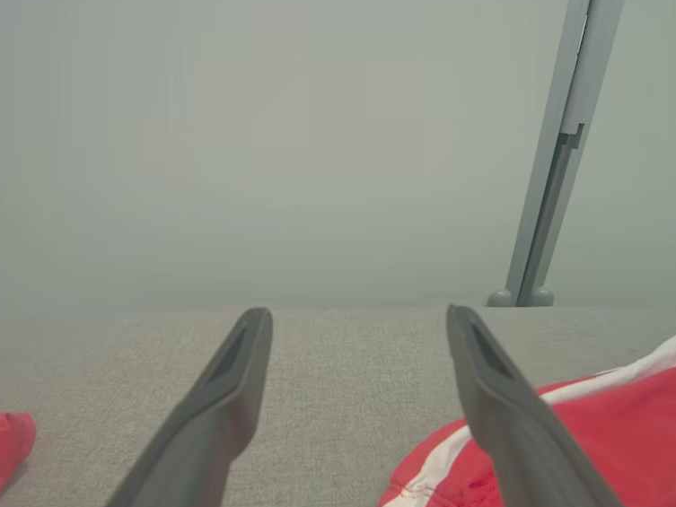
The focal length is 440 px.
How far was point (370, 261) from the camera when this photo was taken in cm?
67.0

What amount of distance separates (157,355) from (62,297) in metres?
0.41

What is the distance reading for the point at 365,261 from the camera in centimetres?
67.0

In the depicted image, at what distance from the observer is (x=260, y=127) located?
0.58 meters

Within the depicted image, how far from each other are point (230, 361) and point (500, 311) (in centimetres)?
36.6

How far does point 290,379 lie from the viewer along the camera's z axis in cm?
29.9

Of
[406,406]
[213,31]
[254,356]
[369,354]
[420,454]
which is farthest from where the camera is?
[213,31]

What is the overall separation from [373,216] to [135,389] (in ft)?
1.39

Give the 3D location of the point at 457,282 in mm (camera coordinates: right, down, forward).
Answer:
(192, 46, 700)

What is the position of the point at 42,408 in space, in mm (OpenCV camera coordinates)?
(-184, 97, 274)

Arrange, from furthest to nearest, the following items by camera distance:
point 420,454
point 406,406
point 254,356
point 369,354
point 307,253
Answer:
point 307,253 → point 369,354 → point 406,406 → point 420,454 → point 254,356

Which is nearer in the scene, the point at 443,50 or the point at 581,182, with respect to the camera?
the point at 443,50

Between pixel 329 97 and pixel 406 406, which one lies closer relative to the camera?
pixel 406 406

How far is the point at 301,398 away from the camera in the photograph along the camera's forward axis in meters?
0.28

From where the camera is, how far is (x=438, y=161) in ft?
2.04

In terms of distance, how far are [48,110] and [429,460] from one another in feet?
1.94

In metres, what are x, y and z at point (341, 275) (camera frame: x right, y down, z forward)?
(0.006, 0.035, 0.676)

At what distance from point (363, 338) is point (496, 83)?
419 mm

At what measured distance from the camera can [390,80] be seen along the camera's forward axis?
0.57 metres

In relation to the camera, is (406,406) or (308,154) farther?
(308,154)

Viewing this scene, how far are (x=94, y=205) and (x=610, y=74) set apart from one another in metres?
0.72

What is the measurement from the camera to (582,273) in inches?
28.16

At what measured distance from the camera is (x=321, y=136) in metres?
0.59
